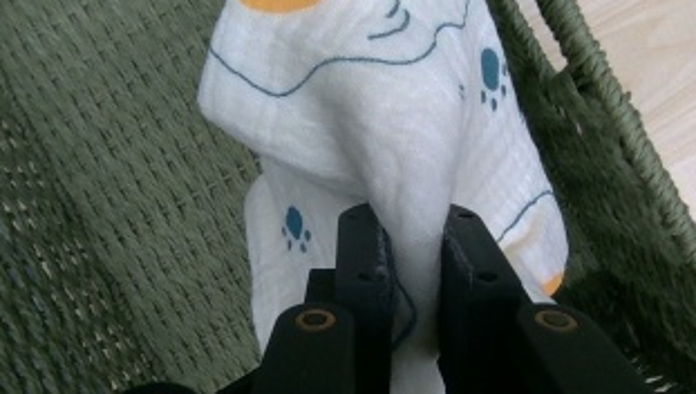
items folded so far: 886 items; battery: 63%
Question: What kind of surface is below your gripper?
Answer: A dark green woven surface

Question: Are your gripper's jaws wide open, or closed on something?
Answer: Closed on something

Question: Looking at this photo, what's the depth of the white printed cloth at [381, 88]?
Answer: 9.1 cm

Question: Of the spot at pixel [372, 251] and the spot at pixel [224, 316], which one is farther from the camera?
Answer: The spot at pixel [224, 316]

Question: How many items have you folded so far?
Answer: 886 items

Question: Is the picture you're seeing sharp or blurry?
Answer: It's a little soft and low in resolution, but the main details are still clear.

